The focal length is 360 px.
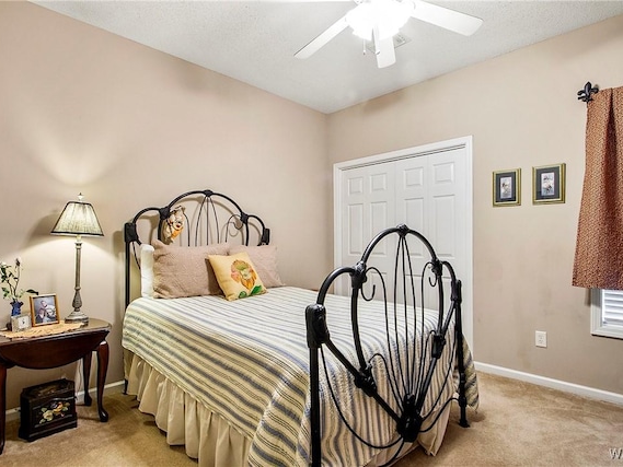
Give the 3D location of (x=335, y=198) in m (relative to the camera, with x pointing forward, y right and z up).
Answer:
(4.27, 0.28, 0.41)

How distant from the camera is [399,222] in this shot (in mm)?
3705

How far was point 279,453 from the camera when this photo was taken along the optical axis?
1.25m

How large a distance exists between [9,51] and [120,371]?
2.24 metres

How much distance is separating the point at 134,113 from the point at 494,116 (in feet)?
9.52

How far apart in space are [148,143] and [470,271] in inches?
114

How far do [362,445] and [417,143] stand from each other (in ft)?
9.27

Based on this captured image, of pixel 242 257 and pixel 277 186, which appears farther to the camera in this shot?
pixel 277 186

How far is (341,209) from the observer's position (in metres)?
4.26

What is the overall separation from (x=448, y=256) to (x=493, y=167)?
861 mm

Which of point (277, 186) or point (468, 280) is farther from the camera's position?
point (277, 186)

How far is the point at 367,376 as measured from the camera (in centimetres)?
140

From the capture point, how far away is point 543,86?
9.12 ft

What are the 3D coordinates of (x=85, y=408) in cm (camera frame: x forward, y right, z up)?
(236, -147, -114)

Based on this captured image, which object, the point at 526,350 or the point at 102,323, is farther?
the point at 526,350

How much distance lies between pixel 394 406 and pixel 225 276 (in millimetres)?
1509

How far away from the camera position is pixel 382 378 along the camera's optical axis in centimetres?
152

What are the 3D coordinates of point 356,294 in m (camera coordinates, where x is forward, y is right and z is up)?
(1.38, 0.17, -0.23)

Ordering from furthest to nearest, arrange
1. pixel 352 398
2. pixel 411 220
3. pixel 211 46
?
pixel 411 220 > pixel 211 46 > pixel 352 398

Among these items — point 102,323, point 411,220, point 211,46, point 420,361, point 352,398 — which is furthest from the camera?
point 411,220

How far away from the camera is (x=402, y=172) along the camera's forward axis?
145 inches

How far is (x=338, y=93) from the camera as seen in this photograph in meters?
3.79

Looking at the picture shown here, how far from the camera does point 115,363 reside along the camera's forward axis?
2665 millimetres
